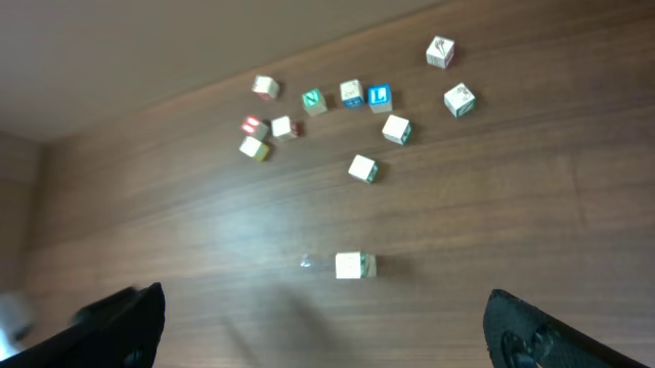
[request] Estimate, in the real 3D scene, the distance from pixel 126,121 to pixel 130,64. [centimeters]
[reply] 18.3 centimeters.
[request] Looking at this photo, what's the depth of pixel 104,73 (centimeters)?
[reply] 62.3 centimeters.
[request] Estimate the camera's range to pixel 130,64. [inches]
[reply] 24.0 inches.
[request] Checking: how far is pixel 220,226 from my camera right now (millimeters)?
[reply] 589 millimeters.
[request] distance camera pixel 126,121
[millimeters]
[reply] 748 millimeters.
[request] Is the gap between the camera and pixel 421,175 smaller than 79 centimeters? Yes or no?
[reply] Yes.
